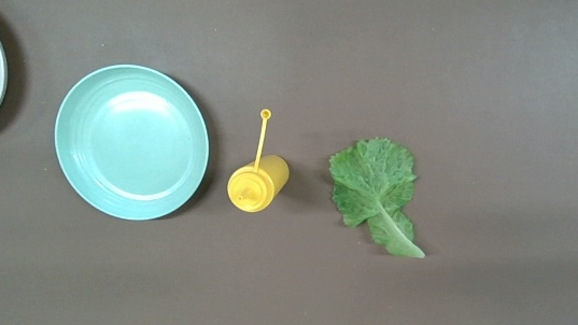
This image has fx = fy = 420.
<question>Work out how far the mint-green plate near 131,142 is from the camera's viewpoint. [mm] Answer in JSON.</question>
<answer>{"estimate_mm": 550}</answer>
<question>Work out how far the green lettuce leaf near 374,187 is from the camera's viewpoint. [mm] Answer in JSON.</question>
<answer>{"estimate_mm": 542}</answer>
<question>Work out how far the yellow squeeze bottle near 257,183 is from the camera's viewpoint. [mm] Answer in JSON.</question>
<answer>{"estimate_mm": 411}</answer>
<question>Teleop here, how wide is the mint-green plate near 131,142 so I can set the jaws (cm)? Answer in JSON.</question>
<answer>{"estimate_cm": 20.0}</answer>
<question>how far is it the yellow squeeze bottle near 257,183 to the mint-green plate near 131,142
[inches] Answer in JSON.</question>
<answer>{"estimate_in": 9.7}</answer>
